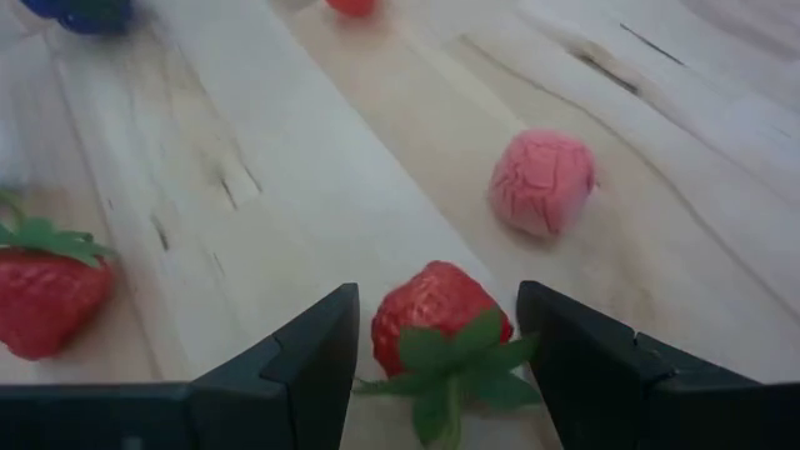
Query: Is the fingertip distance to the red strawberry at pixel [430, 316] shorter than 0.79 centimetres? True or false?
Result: False
